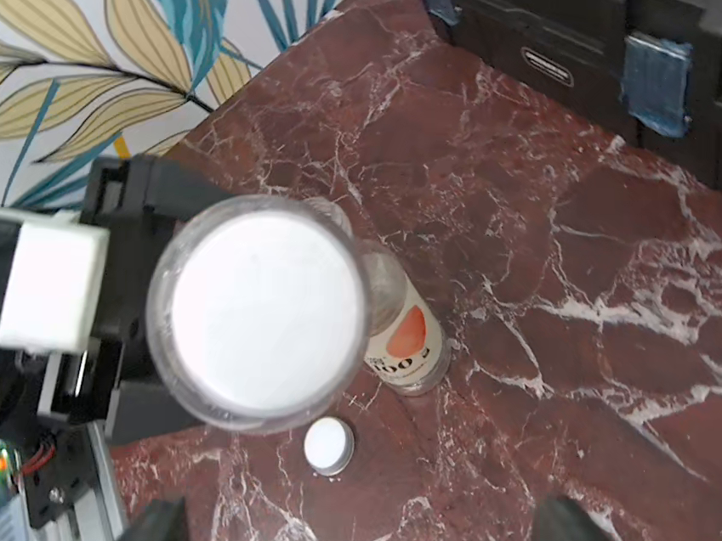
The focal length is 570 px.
The physical width of the held bottle comes out to 0.044 metres.
The held bottle sits 0.113 metres from the camera.
